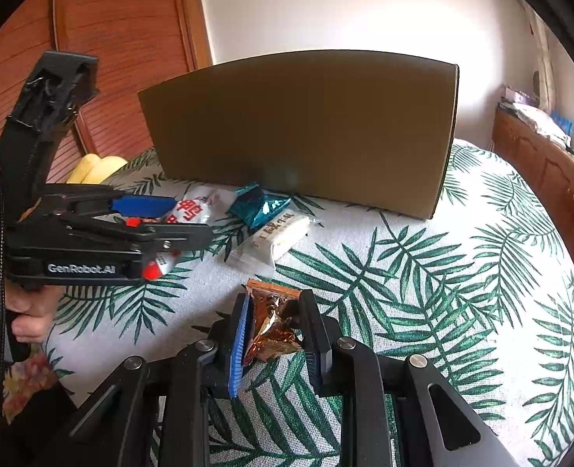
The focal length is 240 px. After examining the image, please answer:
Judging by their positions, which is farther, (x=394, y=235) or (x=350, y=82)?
(x=394, y=235)

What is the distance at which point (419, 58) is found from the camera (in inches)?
3.82

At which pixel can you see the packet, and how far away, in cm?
(261, 206), 17.4 cm

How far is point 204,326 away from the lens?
0.122 m

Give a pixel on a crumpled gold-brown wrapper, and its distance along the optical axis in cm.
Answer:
(273, 323), 9.8 cm

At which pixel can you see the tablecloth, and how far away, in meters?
(455, 292), 0.120 meters

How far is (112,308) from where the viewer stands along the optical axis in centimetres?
13.2

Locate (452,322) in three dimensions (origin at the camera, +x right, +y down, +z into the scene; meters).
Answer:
(0.095, 0.049, 0.106)

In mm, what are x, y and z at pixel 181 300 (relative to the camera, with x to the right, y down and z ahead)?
(-66, 42, 136)

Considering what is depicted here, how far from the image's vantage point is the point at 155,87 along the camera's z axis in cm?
18.2

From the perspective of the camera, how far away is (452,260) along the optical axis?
0.139 meters

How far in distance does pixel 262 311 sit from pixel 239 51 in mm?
2309

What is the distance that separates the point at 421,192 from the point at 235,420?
184 mm

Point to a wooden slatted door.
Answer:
[125,51]

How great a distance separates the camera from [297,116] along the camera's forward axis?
0.159 meters

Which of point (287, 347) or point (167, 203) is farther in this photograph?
point (167, 203)

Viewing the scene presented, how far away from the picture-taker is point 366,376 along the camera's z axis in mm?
57

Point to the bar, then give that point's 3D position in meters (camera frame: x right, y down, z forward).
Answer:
(276, 237), at (-0.006, 0.003, 0.151)

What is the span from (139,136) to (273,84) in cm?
96.0

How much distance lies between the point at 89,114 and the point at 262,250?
3.023 feet

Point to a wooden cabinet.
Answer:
(544, 164)

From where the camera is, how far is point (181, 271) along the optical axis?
0.509ft

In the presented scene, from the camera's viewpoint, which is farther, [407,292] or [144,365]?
[407,292]
